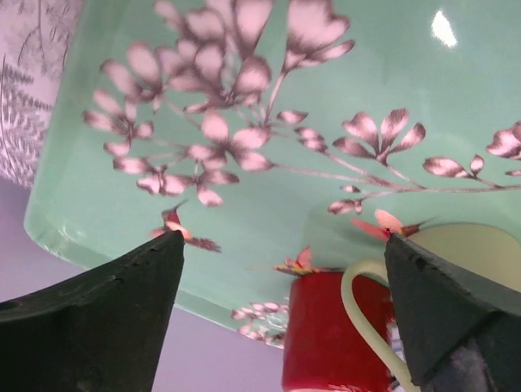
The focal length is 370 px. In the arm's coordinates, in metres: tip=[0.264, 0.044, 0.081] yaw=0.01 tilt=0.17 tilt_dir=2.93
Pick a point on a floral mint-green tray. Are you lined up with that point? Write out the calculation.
Floral mint-green tray: pixel (284, 109)
Going straight down, the gripper lands at: (304, 132)
Offset right in the image ≈ -0.011 m
Offset up in the image ≈ 0.013 m
Image right, in the arm's axes = (cos(yaw), sin(yaw)) = (cos(0.01), sin(0.01)) = (1.000, 0.010)
Image up, in the arm's axes = (-sin(yaw), cos(yaw)) = (-0.010, 1.000)
Move = offset right × image right + offset up × image up = -0.011 × (1.000, 0.010) + 0.013 × (-0.010, 1.000) = (-0.011, 0.013) m
New position = tip + move = (0.264, 0.044) + (-0.011, 0.013) = (0.253, 0.057) m
Distance to move = √((-0.011)² + 0.013²) = 0.017 m
Lined up (within 0.02 m)? 0.017 < 0.02, so yes
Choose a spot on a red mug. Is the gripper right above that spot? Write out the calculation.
Red mug: pixel (332, 362)
Going straight down, the gripper lands at: (304, 132)
Offset right in the image ≈ 0.035 m
Offset up in the image ≈ -0.148 m
Image right, in the arm's axes = (cos(yaw), sin(yaw)) = (cos(0.01), sin(0.01)) = (1.000, 0.010)
Image up, in the arm's axes = (-sin(yaw), cos(yaw)) = (-0.010, 1.000)
Move = offset right × image right + offset up × image up = 0.035 × (1.000, 0.010) + (-0.148) × (-0.010, 1.000) = (0.036, -0.148) m
New position = tip + move = (0.264, 0.044) + (0.036, -0.148) = (0.300, -0.104) m
Distance to move = √(0.036² + (-0.148)²) = 0.152 m
Lined up (within 0.02 m)? 0.152 ≥ 0.02, so no
